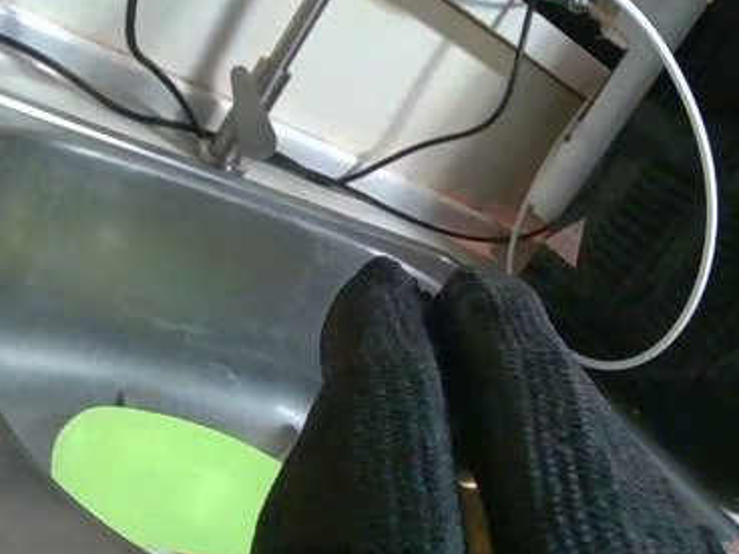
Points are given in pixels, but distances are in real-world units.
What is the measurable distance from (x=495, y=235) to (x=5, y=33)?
567mm

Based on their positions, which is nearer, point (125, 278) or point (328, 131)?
point (125, 278)

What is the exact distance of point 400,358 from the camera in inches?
2.93

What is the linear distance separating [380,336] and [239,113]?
52.7cm

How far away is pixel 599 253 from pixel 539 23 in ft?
0.747

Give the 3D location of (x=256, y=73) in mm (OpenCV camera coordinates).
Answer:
(-88, -156, 613)

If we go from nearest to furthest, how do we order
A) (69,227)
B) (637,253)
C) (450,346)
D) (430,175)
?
(450,346) < (69,227) < (637,253) < (430,175)

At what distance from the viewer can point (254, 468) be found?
0.588 metres

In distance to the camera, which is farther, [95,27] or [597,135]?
[597,135]

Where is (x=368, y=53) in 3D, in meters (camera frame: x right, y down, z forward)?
(-0.002, -0.201, 0.721)

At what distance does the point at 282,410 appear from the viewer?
2.303 ft

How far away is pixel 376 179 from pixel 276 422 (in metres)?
0.263

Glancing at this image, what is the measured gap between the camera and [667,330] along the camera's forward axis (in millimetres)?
680

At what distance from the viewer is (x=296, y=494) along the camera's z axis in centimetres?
6.6

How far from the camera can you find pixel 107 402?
0.588 m

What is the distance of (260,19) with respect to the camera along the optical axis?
2.126 ft

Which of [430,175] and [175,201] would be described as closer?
[175,201]

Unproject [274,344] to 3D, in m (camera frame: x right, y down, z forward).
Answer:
(-0.083, 0.059, 0.696)

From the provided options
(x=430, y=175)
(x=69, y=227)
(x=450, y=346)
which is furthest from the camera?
(x=430, y=175)

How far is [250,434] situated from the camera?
66.8 cm

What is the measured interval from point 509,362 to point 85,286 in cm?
53.5

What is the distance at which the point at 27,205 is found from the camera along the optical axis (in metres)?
0.497

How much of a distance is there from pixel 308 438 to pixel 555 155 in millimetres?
775
